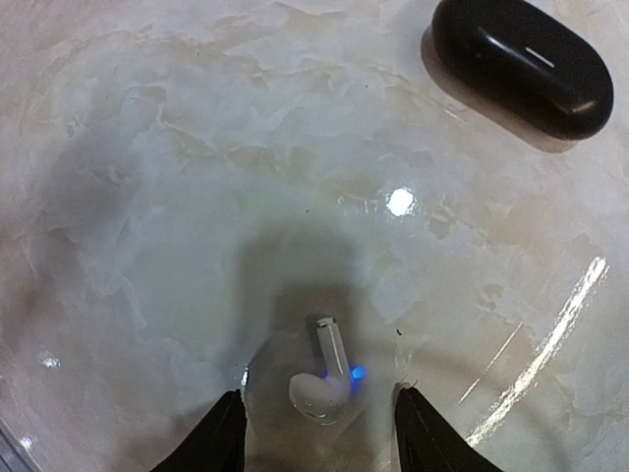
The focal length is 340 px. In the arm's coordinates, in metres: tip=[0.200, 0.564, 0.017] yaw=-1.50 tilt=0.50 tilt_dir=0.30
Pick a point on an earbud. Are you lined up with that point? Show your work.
Earbud: at (317, 397)
Where the gripper would land: (321, 400)
Error right in the picture ~ -0.002 m
Error up in the picture ~ 0.001 m
Picture right, in the arm's axes = (cos(yaw), sin(yaw)) = (cos(-1.50), sin(-1.50)) = (0.071, -0.997)
Picture up, in the arm's axes = (-sin(yaw), cos(yaw)) = (0.997, 0.071)
Move = error right * picture right + error up * picture up = -0.002 * (0.071, -0.997) + 0.001 * (0.997, 0.071) = (0.001, 0.002) m
Goal = tip + move = (0.200, 0.564) + (0.001, 0.002) = (0.201, 0.566) m
Distance to move = sqrt(0.001**2 + 0.002**2) = 0.002 m
Lined up (within 0.02 m)? 0.002 < 0.02, so yes
